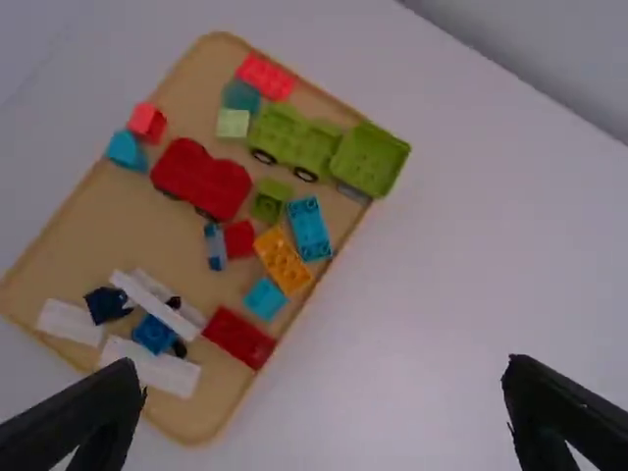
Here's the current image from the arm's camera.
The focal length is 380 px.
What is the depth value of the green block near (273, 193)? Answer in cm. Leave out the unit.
38.3
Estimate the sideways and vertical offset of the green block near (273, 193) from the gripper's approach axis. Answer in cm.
5.0 to the left / 5.5 down
